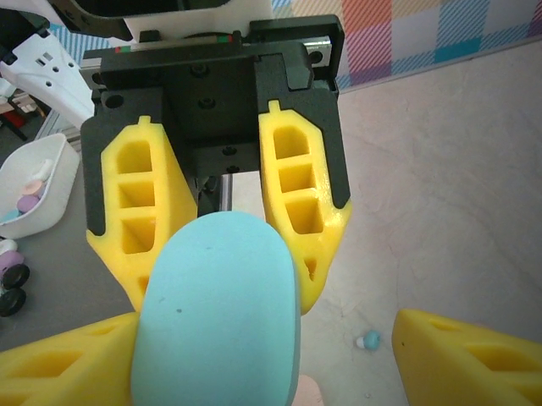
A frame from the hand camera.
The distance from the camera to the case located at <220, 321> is 7.8 centimeters.
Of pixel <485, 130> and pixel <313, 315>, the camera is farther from pixel <485, 130>.
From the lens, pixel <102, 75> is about 11.2 centimeters away.
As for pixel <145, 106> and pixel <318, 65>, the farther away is pixel <318, 65>.
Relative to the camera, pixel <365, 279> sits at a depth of 42.9 centimeters.
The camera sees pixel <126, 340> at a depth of 7.8 centimeters.
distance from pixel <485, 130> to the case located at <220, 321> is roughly 57.1 centimeters
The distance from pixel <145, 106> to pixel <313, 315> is 37.1 centimeters.
